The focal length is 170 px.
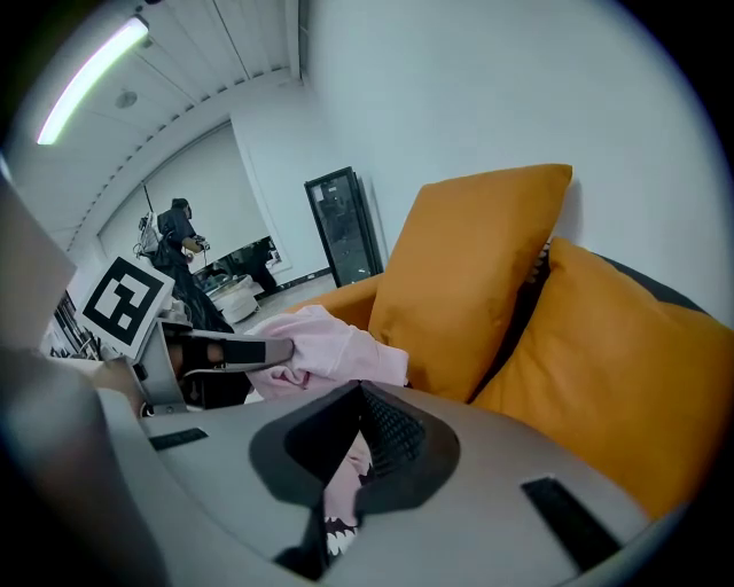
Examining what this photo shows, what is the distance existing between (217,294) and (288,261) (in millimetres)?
1062

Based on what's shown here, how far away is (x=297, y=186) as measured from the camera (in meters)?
1.848

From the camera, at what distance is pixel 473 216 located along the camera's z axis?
0.892 feet

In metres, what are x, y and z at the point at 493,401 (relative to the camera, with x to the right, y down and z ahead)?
(0.194, 0.157, 0.203)

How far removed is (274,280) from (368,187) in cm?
184.7

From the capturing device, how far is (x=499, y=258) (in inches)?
8.53

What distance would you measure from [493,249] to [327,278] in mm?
2256

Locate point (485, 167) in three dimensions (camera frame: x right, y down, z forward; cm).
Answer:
(31.9, -34.2, 34.0)

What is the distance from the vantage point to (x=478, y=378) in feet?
0.803

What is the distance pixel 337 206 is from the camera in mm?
1175

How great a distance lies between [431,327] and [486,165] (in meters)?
0.447

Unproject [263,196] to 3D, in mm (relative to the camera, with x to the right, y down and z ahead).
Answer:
(-1274, -1270, 1821)

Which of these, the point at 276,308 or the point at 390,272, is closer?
the point at 390,272

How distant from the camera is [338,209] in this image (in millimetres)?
1182

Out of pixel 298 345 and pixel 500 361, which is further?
pixel 500 361

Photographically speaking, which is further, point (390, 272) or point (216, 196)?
point (216, 196)

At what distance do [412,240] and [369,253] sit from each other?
0.916 meters

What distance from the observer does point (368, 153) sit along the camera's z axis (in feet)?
3.044

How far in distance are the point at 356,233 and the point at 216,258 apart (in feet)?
7.487

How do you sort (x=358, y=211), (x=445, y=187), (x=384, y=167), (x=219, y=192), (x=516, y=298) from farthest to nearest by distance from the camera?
1. (x=219, y=192)
2. (x=358, y=211)
3. (x=384, y=167)
4. (x=445, y=187)
5. (x=516, y=298)

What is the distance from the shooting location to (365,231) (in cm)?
121.6

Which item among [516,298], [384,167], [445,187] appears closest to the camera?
[516,298]

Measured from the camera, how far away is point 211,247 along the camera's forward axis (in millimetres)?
1987
